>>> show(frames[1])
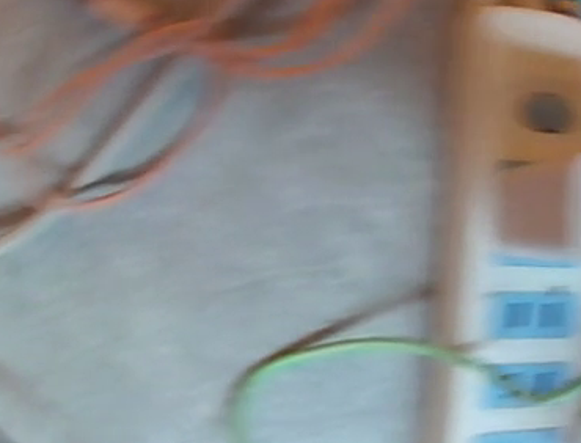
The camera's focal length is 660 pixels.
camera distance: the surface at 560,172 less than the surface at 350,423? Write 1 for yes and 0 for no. 1
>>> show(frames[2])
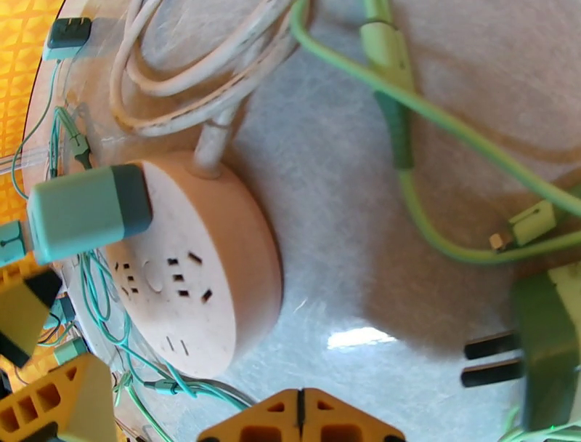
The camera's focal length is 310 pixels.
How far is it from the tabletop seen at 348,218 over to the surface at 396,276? 2.4 cm
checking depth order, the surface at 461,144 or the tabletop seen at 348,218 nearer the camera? the surface at 461,144
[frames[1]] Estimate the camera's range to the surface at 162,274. 22.0 cm
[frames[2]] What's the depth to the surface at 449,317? 8.7 cm
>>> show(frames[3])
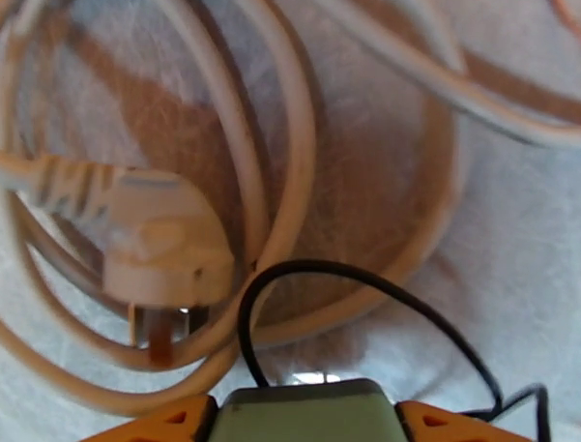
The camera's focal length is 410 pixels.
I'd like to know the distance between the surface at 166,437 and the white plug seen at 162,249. 3.9 cm
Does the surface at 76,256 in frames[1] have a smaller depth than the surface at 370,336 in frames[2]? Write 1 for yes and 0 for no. 0
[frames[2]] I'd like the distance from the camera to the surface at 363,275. 9.9 cm
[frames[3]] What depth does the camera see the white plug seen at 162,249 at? 8.0 cm
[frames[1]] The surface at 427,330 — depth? 23.2 cm
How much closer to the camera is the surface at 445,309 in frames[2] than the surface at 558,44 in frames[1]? 11.7 cm
